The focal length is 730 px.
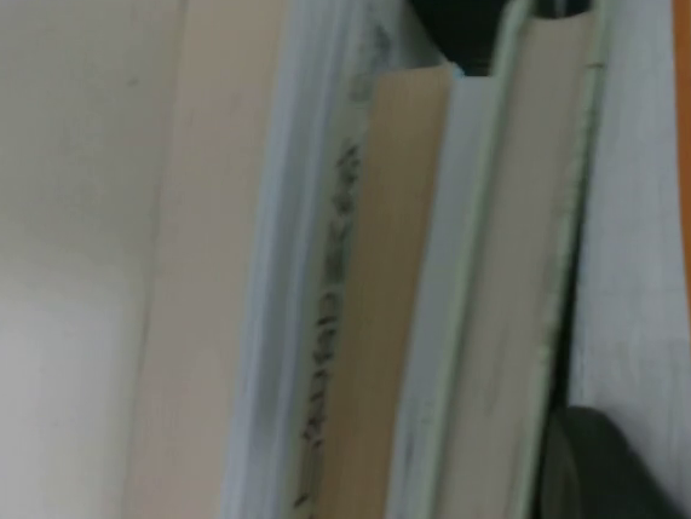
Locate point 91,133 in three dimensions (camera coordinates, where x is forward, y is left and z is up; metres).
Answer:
(0.163, 0.056, 0.028)

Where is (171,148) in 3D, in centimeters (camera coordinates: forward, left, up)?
(17.7, 4.2, 2.7)

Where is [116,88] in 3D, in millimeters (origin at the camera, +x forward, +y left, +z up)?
(166, 51, 38)

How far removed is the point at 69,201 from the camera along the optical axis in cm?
16.1

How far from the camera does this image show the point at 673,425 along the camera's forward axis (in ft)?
0.321

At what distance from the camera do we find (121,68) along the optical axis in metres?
0.166

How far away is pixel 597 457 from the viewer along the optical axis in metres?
0.091

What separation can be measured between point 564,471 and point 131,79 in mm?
126

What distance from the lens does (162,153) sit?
17.7 centimetres

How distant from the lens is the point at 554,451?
0.106 meters

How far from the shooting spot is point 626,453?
0.092 m

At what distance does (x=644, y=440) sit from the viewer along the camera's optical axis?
0.334 ft

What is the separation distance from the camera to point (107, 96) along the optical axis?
0.539 feet
